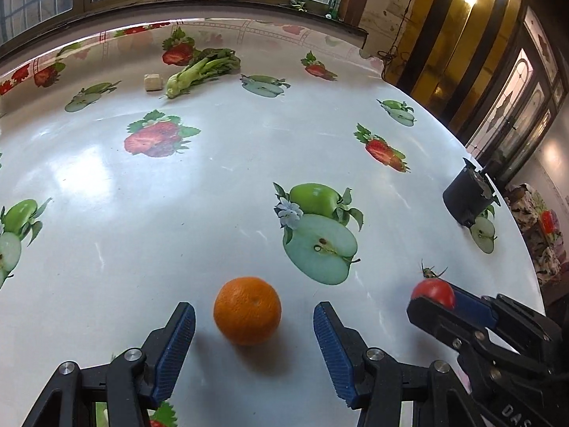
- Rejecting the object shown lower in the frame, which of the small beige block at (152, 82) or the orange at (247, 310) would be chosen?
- the small beige block
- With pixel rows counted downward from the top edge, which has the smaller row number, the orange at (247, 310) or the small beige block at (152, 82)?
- the small beige block
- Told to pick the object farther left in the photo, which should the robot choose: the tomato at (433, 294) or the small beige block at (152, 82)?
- the small beige block
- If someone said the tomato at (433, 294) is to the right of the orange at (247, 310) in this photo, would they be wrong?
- no
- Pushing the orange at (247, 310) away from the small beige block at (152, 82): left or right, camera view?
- right
